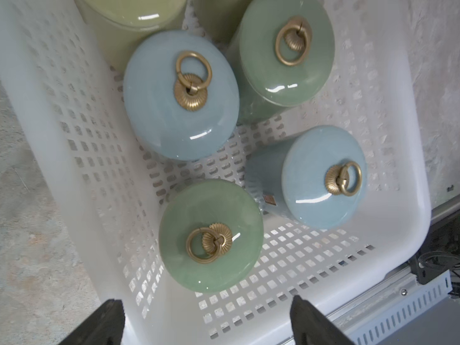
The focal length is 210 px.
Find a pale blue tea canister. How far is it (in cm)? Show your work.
Position in the image: (305, 173)
Edges: (291, 137), (327, 228)
Span in pixels = sqrt((327 - 291)**2 + (228 - 137)**2) = 98 px
Physical span ~ 7.7 cm
Distance = focal length * physical span / span in pixels = 210 * 7.7 / 98 = 16.5 cm
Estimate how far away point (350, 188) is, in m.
0.170
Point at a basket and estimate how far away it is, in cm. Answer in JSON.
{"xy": [109, 184], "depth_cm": 15.4}
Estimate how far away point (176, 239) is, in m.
0.147
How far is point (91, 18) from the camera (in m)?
0.135
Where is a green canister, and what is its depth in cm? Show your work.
Position in the image: (211, 222)
Edges: (211, 179), (211, 292)
Span in pixels = 292 - 179 = 113 px
Physical span ~ 7.7 cm
Distance = focal length * physical span / span in pixels = 210 * 7.7 / 113 = 14.3 cm
